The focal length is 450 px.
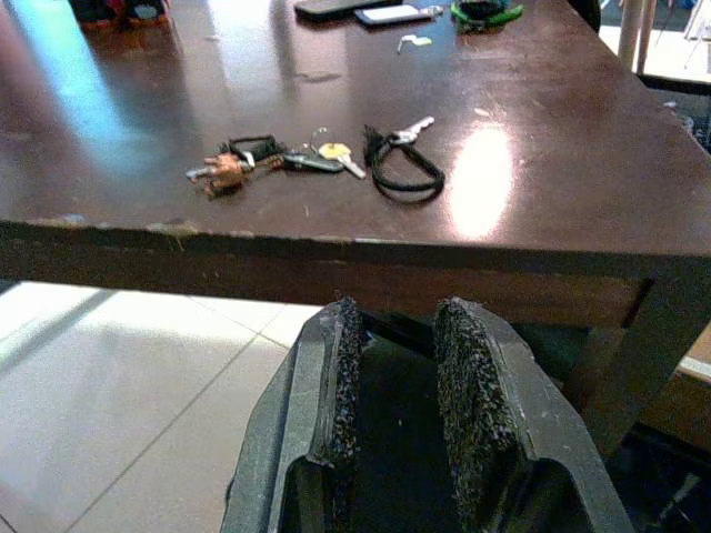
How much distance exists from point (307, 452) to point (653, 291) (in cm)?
25.5

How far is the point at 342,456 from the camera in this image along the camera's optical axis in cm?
7.0

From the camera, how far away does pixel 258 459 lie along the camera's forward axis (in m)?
0.067

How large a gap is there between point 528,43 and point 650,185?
337mm

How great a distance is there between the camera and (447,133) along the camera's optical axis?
1.171 ft

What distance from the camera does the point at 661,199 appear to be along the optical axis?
270mm

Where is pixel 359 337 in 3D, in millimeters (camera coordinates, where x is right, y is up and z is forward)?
(1, -16, 101)

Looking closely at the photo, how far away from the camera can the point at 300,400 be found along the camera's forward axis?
74mm

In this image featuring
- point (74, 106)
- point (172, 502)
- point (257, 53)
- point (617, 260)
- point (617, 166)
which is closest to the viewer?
point (617, 260)

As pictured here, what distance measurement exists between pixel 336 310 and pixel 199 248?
207mm

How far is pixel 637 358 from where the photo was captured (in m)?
0.288

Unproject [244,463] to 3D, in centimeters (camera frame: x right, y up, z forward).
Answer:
(-1.6, -2.9, 6.8)

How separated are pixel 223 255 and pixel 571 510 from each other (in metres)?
0.250

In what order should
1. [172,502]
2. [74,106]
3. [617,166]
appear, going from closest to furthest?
[617,166]
[74,106]
[172,502]

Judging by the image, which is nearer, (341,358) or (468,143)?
(341,358)

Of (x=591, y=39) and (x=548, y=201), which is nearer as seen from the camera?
(x=548, y=201)

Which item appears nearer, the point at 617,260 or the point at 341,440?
the point at 341,440

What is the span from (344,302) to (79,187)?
30.5 cm

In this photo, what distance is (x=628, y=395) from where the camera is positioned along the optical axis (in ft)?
1.026

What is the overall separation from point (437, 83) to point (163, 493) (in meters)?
0.882

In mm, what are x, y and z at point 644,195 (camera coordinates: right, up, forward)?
(177, 43, 275)

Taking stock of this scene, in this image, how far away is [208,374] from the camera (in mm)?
1079

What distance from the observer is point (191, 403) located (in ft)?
3.353
